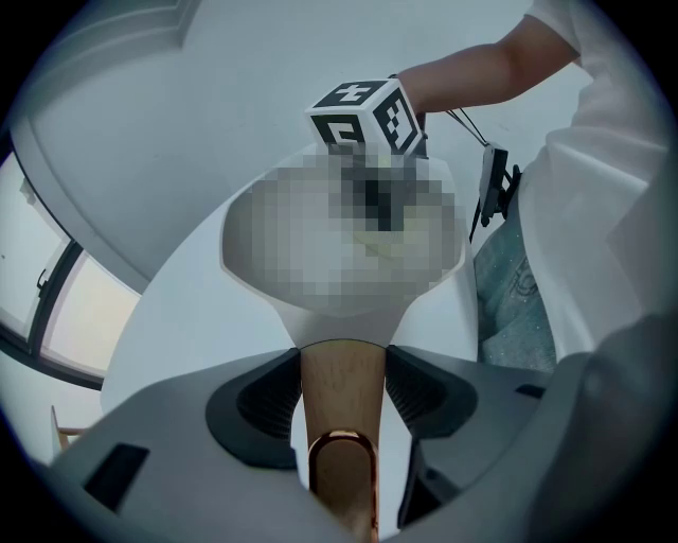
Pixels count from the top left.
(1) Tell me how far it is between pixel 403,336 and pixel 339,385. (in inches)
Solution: Approximately 5.5 in.
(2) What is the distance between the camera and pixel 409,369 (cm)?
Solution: Approximately 6.2 cm.
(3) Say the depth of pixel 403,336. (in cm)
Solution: Approximately 18.5 cm.
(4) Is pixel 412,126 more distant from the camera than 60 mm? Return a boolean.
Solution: True
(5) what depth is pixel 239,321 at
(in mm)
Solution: Approximately 210 mm.
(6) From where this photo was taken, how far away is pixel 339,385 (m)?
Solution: Approximately 0.072 m.
